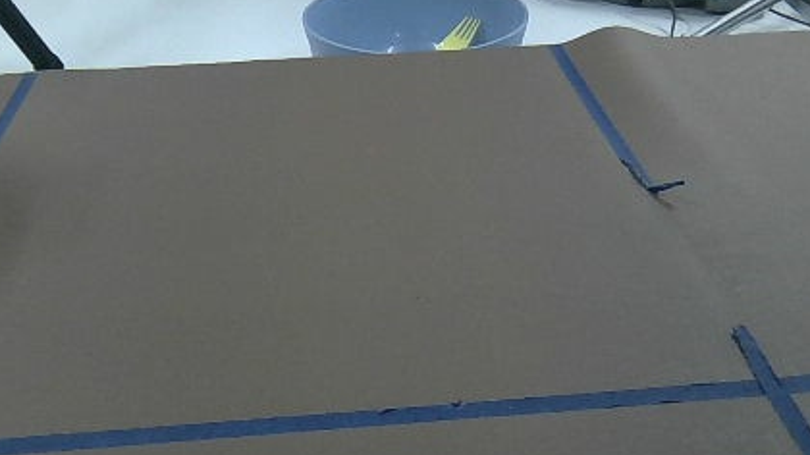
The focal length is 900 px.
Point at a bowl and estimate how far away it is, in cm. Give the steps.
Position in the image: (394, 16)
Edges: (303, 19), (525, 11)
Size in pixels = sqrt((525 - 303)^2 + (19 - 11)^2) = 222 px
Real size: about 19.4 cm
Distance from the camera = focal length * real size / size in pixels = 900 * 19.4 / 222 = 78.6 cm
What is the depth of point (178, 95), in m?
0.637
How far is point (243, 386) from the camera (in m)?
0.389
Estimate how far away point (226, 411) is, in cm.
37.7
